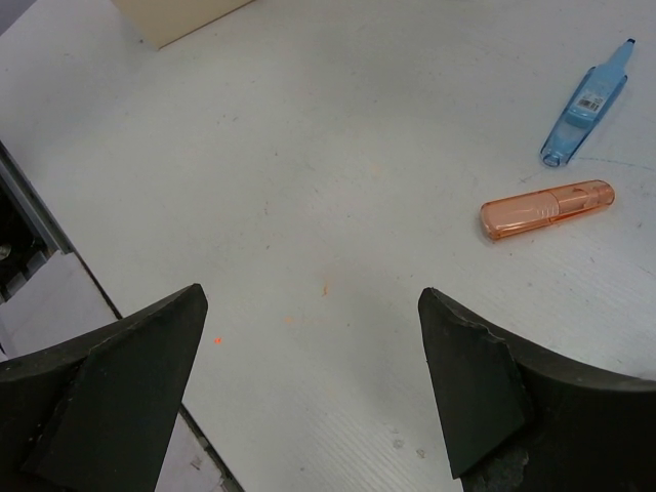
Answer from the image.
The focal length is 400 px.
Question: Given the orange marker near (x=545, y=210) and pixel (x=39, y=42), return the one closer to the camera.
Answer: The orange marker near (x=545, y=210).

Question: Roughly how far is the orange marker near (x=545, y=210) from the blue marker near (x=586, y=103) in the actual scene? No need to be exact.
Answer: 9 cm.

Question: Is the gap between the camera and the blue marker near (x=586, y=103) smaller than 40 cm? Reply YES or NO.
Answer: YES.

Question: How much distance separates the camera from pixel (x=559, y=198)? No need to be exact.
Answer: 27 cm.

Question: From the camera, how far is pixel (x=323, y=340)? No need to be exact.
Answer: 30 cm.

Question: What's the camera depth reading for pixel (x=530, y=47)? No need to be exact.
Answer: 33 cm.

Question: I'd like the distance from the camera to pixel (x=358, y=475). No need to be exact.
Answer: 26 cm.

